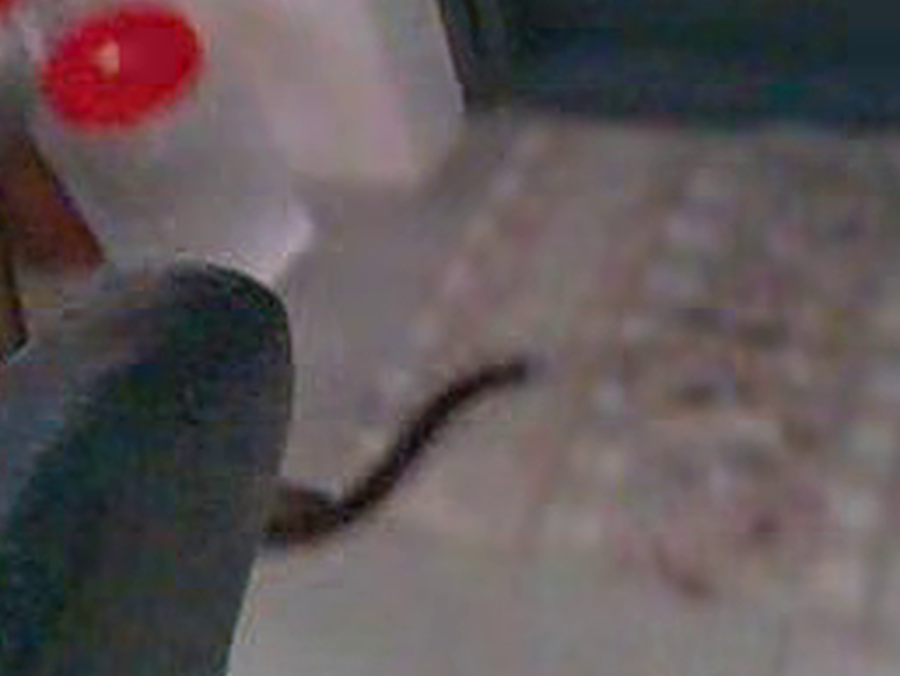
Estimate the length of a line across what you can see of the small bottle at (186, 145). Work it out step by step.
Real size ≈ 12.7 cm
Opposite edges: (82, 210), (249, 106)
Apparent size = √((249 − 82)² + (210 − 106)²) = 197 px
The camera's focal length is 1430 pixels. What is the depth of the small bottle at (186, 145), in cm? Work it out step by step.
Distance = focal length × real size ÷ apparent size = 1430 × 12.7 ÷ 197 = 92.2 cm
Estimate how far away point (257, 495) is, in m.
0.097
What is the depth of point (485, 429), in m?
0.892
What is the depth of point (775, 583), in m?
0.812
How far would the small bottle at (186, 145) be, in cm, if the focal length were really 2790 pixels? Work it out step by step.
Distance = focal length × real size ÷ apparent size = 2790 × 12.7 ÷ 197 = 179.9 cm
